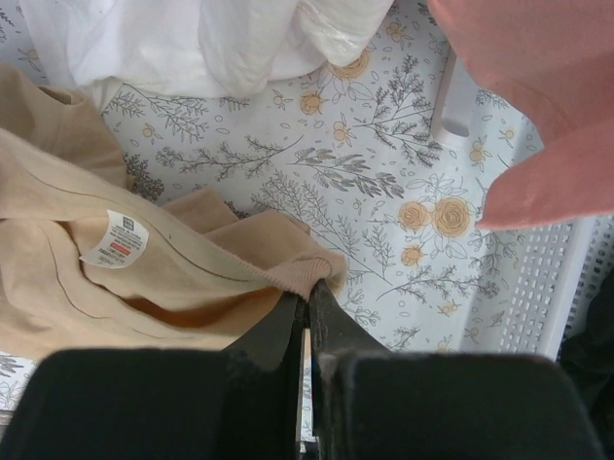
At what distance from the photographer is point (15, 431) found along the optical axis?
0.03 metres

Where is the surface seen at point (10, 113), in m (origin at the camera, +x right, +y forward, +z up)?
(-0.228, 0.292, 0.090)

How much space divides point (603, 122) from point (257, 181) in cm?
25.2

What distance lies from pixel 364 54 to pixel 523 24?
0.18 meters

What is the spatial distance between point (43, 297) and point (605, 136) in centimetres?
30.6

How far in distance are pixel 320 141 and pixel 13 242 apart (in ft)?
0.80

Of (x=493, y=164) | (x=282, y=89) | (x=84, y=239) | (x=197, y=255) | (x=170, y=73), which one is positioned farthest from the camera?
(x=493, y=164)

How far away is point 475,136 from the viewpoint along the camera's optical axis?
1.226 ft

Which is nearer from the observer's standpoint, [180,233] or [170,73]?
[180,233]

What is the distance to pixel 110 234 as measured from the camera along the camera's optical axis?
0.607 ft

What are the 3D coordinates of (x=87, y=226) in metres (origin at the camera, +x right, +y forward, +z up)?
(-0.112, 0.193, 0.002)

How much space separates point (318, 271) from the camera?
0.451 feet

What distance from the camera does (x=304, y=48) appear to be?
29.6cm

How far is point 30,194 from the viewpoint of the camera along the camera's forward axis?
0.19 meters

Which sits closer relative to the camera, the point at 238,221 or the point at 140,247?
the point at 140,247

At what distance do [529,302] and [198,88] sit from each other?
34.4 cm

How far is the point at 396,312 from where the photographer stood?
14.69 inches

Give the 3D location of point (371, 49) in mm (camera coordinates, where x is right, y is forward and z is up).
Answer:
(60, 354, 169)

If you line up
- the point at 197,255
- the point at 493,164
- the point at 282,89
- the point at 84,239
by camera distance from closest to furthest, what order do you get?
the point at 197,255 → the point at 84,239 → the point at 282,89 → the point at 493,164

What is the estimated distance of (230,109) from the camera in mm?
340

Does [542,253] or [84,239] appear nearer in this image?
[84,239]

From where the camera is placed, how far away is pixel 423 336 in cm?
37.9

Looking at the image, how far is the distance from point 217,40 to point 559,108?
0.594 ft
